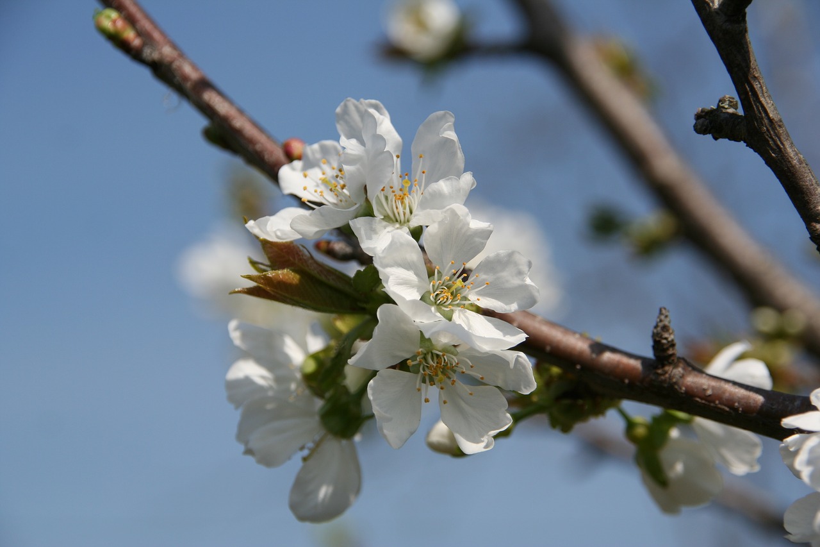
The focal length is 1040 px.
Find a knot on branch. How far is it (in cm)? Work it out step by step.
Pixel: (664, 342)
Endpoints: (662, 308), (666, 369)
Size in pixels = sqrt((666 - 662)**2 + (369 - 308)**2) = 61 px
Actual size ~ 1.0 cm
Depth = focal length * actual size / size in pixels = 1040 * 1.0 / 61 = 17.0 cm
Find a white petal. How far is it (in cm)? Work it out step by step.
Pixel: (477, 330)
Endpoints: (419, 324), (526, 338)
Size in pixels = sqrt((526 - 419)**2 + (338 - 324)**2) = 108 px
Actual size ~ 1.6 cm
Depth = focal length * actual size / size in pixels = 1040 * 1.6 / 108 = 15.4 cm
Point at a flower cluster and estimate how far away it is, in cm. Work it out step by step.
Pixel: (377, 309)
Endpoints: (331, 515), (433, 115)
Size in pixels = sqrt((433 - 331)**2 + (515 - 115)**2) = 413 px
Actual size ~ 6.8 cm
Depth = focal length * actual size / size in pixels = 1040 * 6.8 / 413 = 17.1 cm
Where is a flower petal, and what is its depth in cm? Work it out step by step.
Pixel: (327, 481)
Endpoints: (305, 521), (349, 439)
Size in pixels = sqrt((349 - 305)**2 + (521 - 439)**2) = 93 px
Actual size ~ 1.7 cm
Depth = focal length * actual size / size in pixels = 1040 * 1.7 / 93 = 19.0 cm
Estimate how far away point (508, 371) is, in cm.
16.2
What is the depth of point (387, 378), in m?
0.165
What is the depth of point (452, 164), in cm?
17.3
